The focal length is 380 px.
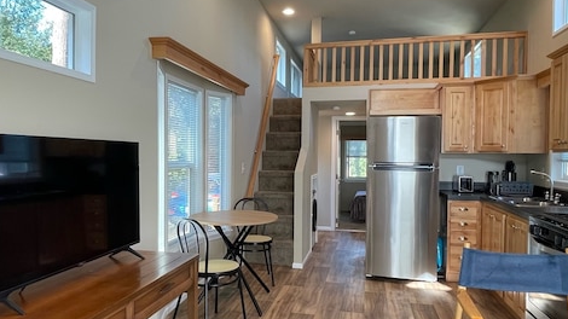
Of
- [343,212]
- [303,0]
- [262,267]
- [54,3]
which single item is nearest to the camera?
[54,3]

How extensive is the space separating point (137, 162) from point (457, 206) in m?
3.44

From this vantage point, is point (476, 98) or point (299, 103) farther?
point (299, 103)

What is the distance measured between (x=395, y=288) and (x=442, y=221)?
1017 mm

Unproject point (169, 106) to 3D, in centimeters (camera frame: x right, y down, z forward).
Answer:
(-104, -48, 340)

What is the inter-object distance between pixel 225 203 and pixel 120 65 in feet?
7.69

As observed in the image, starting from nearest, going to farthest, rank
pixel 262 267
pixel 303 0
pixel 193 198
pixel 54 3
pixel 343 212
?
pixel 54 3 < pixel 193 198 < pixel 262 267 < pixel 303 0 < pixel 343 212

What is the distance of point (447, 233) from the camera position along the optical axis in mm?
4286

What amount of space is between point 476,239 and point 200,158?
3.11 m

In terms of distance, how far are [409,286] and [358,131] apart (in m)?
5.85

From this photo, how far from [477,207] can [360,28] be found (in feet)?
13.5

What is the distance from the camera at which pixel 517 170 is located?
477 cm

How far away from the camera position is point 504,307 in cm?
352

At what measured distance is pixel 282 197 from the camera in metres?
5.06

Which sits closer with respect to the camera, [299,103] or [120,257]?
[120,257]

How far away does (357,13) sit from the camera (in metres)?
6.25

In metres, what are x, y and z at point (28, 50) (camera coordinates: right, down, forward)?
(-1.28, -0.55, 1.83)

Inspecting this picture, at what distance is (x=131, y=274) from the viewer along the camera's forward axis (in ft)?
5.98

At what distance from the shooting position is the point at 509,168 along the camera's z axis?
4702mm

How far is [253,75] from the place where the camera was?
547cm

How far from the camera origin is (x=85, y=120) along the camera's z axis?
6.93 ft

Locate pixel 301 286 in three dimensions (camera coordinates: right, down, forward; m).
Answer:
(0.18, 1.35, 4.01)

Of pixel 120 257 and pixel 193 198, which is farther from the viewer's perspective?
pixel 193 198
